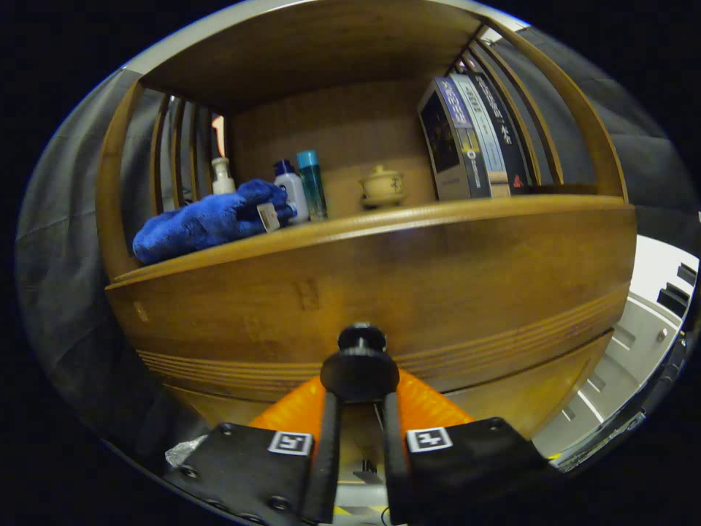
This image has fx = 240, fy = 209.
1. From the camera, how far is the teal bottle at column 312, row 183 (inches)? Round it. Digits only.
16
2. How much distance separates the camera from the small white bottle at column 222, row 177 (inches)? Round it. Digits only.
16
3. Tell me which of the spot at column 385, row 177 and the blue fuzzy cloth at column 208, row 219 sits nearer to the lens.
blue fuzzy cloth at column 208, row 219
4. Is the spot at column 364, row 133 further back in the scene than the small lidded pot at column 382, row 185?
Yes.
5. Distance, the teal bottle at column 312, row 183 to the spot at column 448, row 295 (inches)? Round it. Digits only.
14
